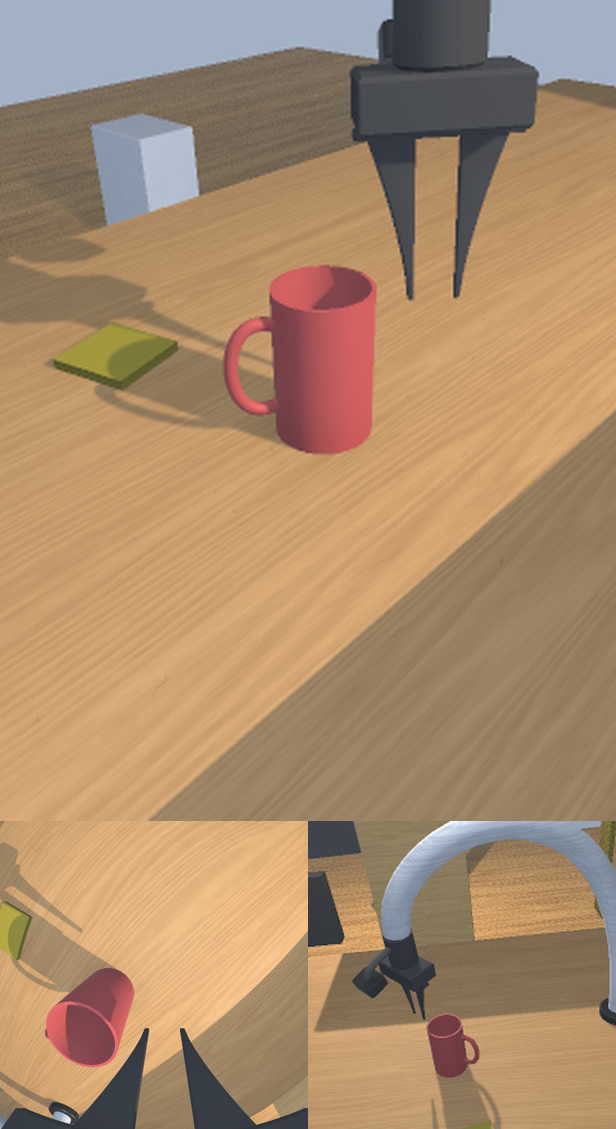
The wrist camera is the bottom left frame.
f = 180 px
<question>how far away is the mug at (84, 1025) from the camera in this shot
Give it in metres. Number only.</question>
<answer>0.208</answer>
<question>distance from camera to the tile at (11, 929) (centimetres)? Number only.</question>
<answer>22.0</answer>
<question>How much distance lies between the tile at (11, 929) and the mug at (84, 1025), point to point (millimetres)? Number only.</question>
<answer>199</answer>
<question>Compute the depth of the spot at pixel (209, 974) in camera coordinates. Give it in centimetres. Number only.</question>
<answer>24.3</answer>
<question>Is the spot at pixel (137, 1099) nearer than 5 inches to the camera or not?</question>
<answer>yes</answer>
